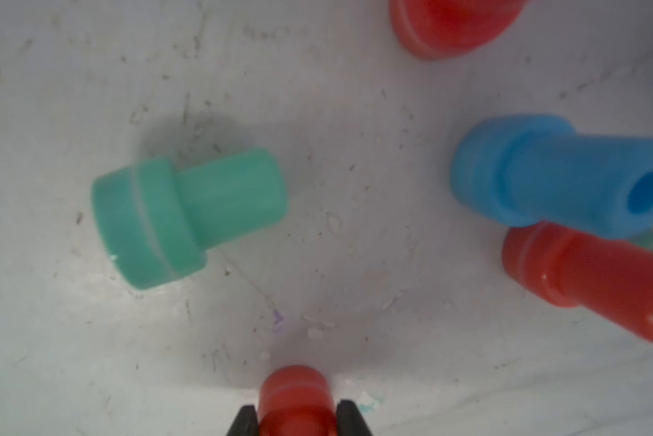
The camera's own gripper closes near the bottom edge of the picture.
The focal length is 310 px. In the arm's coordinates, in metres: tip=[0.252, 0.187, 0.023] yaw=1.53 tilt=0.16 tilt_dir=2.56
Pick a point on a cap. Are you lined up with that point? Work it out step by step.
Cap: at (296, 376)
Where the gripper would land: (297, 419)
Gap right in the picture ≈ 0.000 m
Gap up in the picture ≈ 0.007 m
Picture right, in the arm's axes = (cos(yaw), sin(yaw)) = (cos(1.53), sin(1.53)) = (0.041, 0.999)
Picture up, in the arm's axes = (-sin(yaw), cos(yaw)) = (-0.999, 0.041)
Move = gap right · picture right + gap up · picture up = 0.000 · (0.041, 0.999) + 0.007 · (-0.999, 0.041) = (-0.007, 0.000) m
New position = tip + move = (0.252, 0.187) + (-0.007, 0.000) = (0.245, 0.187) m
Length of the move = √((-0.007)² + 0.000²) = 0.007 m
Lined up (within 0.02 m)? 0.007 < 0.02, so yes
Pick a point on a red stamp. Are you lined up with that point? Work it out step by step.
Red stamp: at (296, 433)
Where the gripper would land: (297, 419)
Gap right in the picture ≈ -0.001 m
Gap up in the picture ≈ 0.007 m (as if seen from straight overhead; perspective puts the point's pixel below the landing spot)
Picture right, in the arm's axes = (cos(yaw), sin(yaw)) = (cos(1.53), sin(1.53)) = (0.041, 0.999)
Picture up, in the arm's axes = (-sin(yaw), cos(yaw)) = (-0.999, 0.041)
Move = gap right · picture right + gap up · picture up = -0.001 · (0.041, 0.999) + 0.007 · (-0.999, 0.041) = (-0.007, -0.001) m
New position = tip + move = (0.252, 0.187) + (-0.007, -0.001) = (0.245, 0.186) m
Length of the move = √((-0.007)² + (-0.001)²) = 0.007 m
Lined up (within 0.02 m)? 0.007 < 0.02, so yes
